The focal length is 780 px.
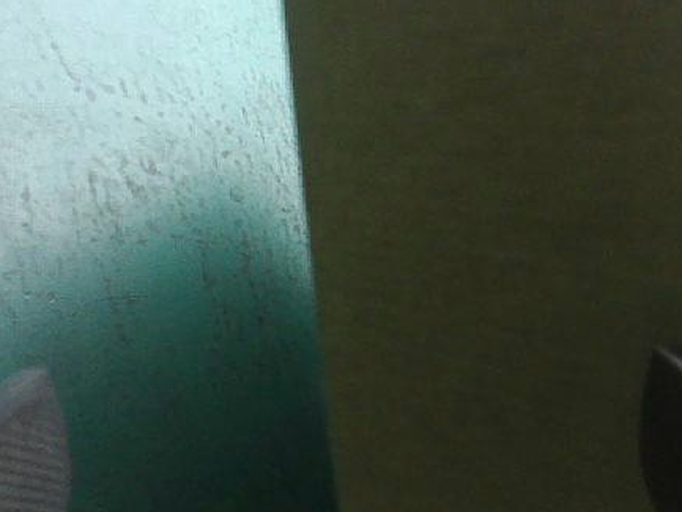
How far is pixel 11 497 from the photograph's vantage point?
0.342 feet

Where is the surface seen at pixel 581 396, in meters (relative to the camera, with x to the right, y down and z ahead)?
(0.042, 0.024, 0.137)

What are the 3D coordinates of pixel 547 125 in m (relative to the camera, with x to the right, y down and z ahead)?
(0.034, -0.022, 0.129)

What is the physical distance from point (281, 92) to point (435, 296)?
321mm

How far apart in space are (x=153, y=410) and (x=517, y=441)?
224mm

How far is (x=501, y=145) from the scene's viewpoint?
13.7 centimetres

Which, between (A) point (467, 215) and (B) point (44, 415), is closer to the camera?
(B) point (44, 415)

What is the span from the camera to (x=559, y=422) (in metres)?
0.142

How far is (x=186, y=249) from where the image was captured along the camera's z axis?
14.88 inches

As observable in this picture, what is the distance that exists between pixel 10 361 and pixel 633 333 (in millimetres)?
257

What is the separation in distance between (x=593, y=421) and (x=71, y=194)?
0.274 metres

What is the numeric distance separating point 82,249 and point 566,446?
0.257 metres

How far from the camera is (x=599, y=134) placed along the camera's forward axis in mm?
123

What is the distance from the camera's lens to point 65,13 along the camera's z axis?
378 mm

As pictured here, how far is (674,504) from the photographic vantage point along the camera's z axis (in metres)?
0.112

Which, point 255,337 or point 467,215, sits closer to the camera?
point 467,215

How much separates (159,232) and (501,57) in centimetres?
26.6

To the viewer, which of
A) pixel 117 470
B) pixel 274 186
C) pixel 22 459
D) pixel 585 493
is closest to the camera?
pixel 22 459

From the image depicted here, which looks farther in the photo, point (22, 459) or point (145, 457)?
point (145, 457)

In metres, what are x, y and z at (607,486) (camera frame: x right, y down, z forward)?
(0.046, 0.039, 0.137)

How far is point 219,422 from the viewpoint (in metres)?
0.359

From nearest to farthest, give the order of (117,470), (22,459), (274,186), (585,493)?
1. (22,459)
2. (585,493)
3. (117,470)
4. (274,186)

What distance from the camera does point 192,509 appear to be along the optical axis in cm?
33.8
